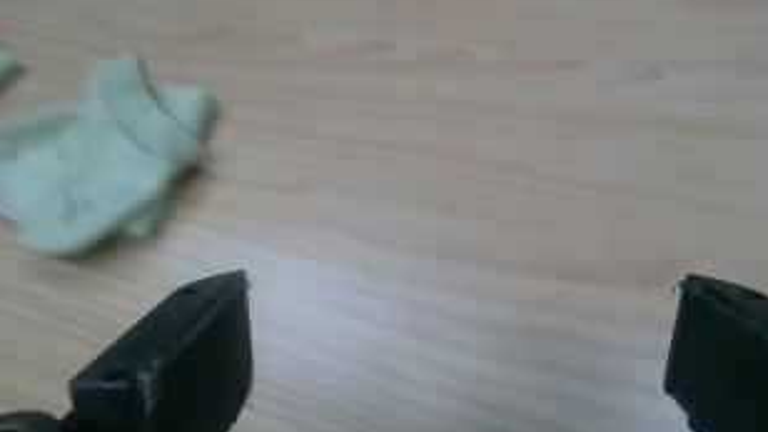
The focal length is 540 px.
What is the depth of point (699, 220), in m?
0.182
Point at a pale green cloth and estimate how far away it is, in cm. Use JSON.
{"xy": [73, 168], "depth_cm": 22.2}
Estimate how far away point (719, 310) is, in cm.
8.1
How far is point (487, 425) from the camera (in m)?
0.152
